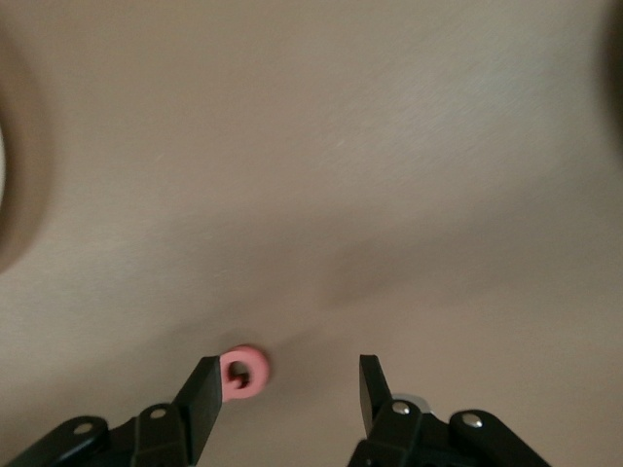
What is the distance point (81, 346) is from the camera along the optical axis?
0.24 m

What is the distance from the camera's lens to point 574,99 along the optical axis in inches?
8.24

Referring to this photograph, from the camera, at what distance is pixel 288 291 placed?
0.23m

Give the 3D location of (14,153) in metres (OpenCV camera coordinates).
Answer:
(-0.187, -0.051, 0.232)

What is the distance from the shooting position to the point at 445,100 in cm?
21.4

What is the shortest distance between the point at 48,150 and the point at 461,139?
0.25 metres

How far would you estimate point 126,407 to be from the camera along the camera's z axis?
248 mm

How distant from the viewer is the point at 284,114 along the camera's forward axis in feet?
0.72

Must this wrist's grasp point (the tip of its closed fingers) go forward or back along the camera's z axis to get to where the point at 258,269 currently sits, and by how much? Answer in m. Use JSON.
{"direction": "forward", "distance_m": 0.068}

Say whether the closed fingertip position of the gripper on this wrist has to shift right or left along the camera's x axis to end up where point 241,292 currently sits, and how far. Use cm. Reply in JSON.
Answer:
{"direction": "left", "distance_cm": 3.4}

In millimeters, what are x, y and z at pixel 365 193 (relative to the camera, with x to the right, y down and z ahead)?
(30, -25, 223)

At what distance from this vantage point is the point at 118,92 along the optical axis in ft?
0.74

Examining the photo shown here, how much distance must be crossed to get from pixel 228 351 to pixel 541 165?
0.22 metres

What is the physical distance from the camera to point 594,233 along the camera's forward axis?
21.7 cm

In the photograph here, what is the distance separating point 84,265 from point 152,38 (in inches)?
5.73

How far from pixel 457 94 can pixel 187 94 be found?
0.16 metres

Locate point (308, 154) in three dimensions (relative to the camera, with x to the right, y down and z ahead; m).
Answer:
(-0.003, -0.048, 0.222)

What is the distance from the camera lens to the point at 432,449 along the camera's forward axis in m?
0.10

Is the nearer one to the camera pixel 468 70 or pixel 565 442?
pixel 468 70

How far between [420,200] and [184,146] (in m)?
0.14

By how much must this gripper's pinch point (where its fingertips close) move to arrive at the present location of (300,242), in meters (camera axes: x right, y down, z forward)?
(0.003, -0.055, 0.065)

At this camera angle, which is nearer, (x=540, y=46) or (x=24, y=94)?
(x=540, y=46)

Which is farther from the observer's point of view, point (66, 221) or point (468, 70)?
point (66, 221)

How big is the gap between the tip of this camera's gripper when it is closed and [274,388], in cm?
8.7

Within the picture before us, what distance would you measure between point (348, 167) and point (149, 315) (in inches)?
6.14
